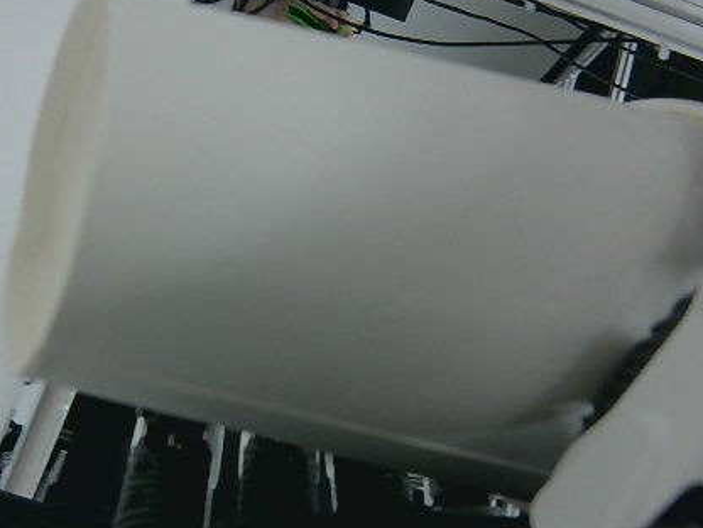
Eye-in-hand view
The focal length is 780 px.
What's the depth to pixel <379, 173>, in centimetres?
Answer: about 10.7 cm
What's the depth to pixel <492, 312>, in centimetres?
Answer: about 11.0 cm
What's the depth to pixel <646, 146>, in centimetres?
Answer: about 11.8 cm
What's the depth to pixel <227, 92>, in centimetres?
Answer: about 10.6 cm
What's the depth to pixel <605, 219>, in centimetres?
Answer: about 11.2 cm
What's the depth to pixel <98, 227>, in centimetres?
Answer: about 10.3 cm
